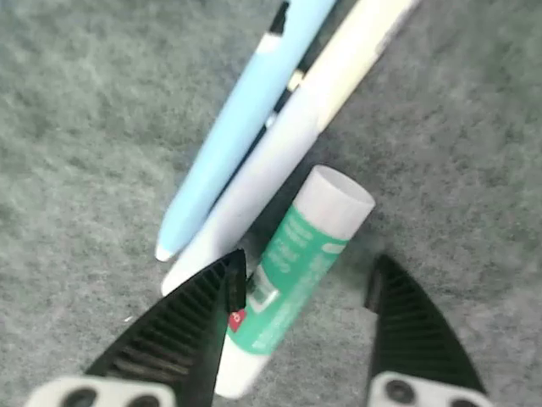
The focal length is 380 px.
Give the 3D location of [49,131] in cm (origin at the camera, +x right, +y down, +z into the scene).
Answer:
(-6.5, -2.0, 10.8)

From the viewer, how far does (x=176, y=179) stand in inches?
4.48

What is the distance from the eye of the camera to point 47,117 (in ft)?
0.35

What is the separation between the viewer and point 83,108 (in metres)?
0.11

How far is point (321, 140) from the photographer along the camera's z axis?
0.11 meters

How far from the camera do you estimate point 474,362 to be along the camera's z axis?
0.14 meters

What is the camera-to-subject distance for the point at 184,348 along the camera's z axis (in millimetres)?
89

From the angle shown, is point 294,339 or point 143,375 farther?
point 294,339

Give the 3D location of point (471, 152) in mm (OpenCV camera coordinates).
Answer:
(55, -15, 109)

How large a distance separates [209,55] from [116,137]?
0.04 metres

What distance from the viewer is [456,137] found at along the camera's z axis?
10.8cm

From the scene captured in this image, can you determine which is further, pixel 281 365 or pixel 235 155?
pixel 281 365

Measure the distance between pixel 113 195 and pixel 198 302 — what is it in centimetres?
4.3

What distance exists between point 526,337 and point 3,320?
190 millimetres

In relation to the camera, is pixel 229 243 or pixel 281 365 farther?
pixel 281 365

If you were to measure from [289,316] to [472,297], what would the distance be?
64mm

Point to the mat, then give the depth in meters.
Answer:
(75,102), 0.105 meters

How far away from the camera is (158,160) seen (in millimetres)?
112
